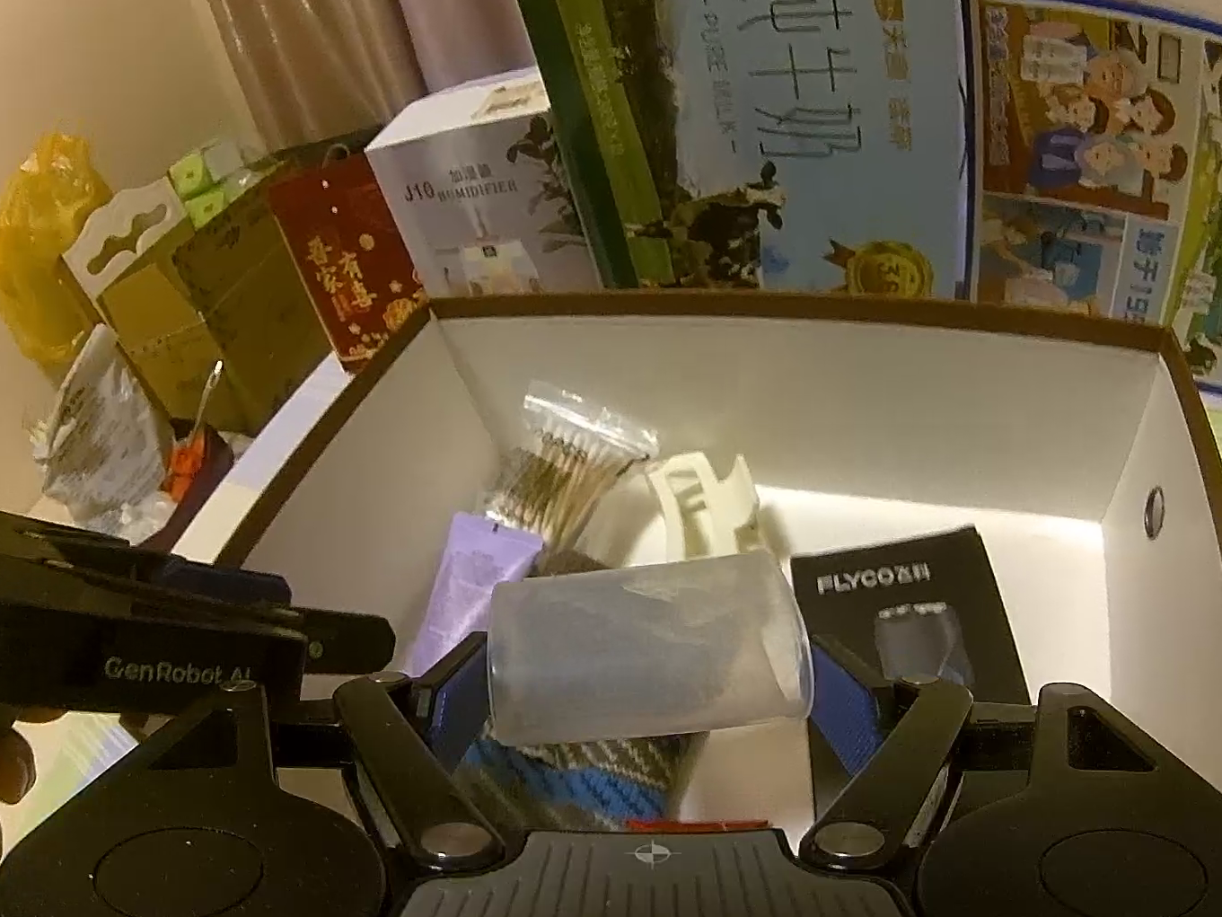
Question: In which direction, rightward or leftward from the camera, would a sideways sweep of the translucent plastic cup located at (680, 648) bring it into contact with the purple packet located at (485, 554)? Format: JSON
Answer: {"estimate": "leftward"}

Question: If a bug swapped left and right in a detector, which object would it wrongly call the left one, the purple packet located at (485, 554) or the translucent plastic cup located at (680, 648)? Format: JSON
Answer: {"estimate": "the translucent plastic cup"}

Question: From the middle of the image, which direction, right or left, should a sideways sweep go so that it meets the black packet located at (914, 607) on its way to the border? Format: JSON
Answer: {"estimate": "right"}

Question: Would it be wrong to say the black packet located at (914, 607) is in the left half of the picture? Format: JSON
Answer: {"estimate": "yes"}

